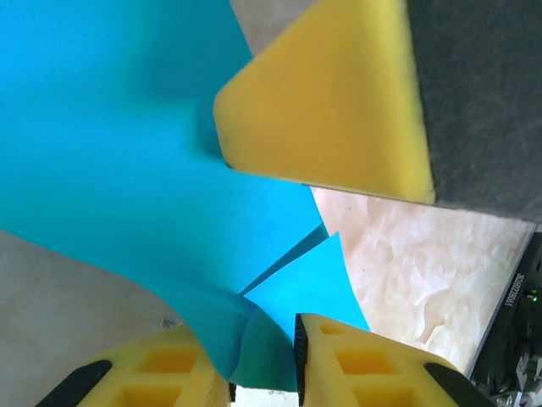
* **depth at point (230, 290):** 11.5 centimeters
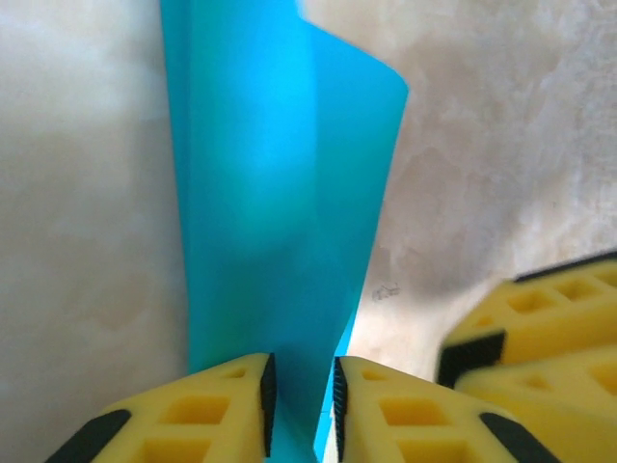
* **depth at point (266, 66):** 8.7 centimeters
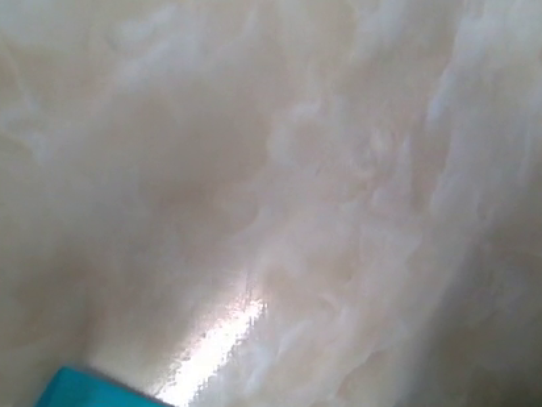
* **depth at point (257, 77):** 12.1 centimeters
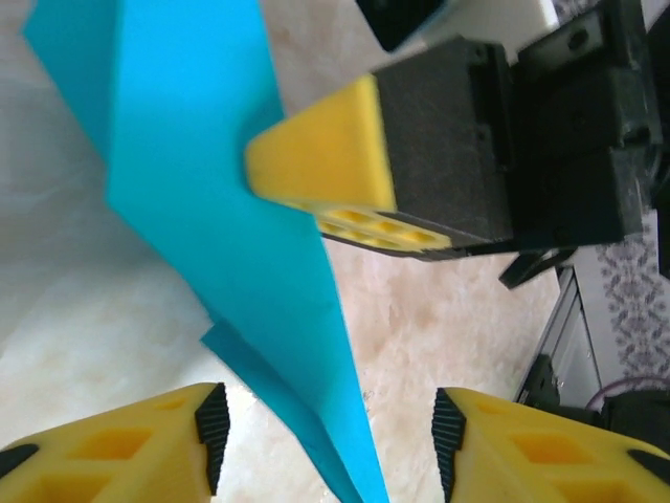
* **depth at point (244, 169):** 11.3 centimeters
